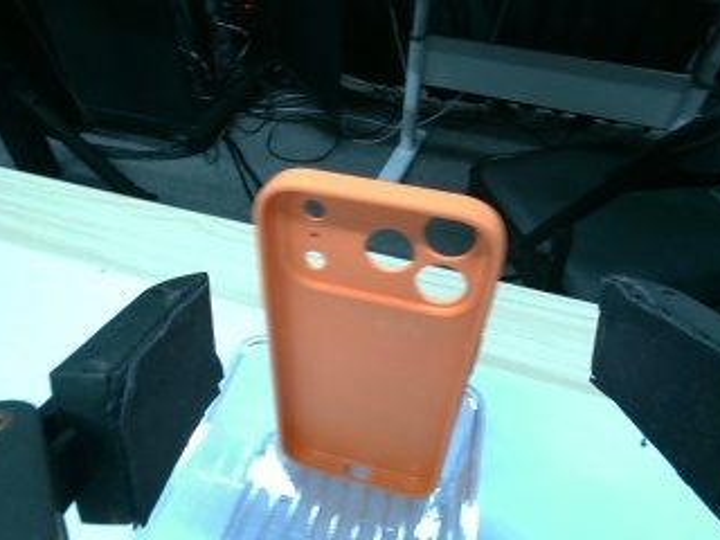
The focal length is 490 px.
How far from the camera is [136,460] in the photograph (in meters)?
0.066

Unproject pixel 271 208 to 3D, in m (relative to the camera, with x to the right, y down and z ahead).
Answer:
(-0.027, -0.019, 0.149)

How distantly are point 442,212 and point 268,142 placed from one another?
1668 millimetres

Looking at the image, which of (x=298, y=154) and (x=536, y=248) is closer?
(x=536, y=248)

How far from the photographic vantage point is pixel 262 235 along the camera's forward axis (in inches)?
6.00

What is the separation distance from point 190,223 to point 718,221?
2.714ft

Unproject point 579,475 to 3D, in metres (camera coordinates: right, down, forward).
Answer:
(0.110, 0.103, 0.243)

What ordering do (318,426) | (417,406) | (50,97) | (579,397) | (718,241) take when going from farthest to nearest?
(50,97)
(718,241)
(579,397)
(318,426)
(417,406)

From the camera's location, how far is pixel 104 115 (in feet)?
4.918

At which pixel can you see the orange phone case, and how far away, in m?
(376, 338), 0.176 m

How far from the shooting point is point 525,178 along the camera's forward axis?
85.7cm

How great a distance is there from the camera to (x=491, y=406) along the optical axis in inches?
10.61

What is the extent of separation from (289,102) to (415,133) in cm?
58.6

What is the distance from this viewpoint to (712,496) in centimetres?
7.2

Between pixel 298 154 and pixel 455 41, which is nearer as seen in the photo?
pixel 455 41

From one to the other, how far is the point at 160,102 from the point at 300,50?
0.491 m

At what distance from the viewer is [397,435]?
8.20 inches

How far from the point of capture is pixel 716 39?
1.246 meters
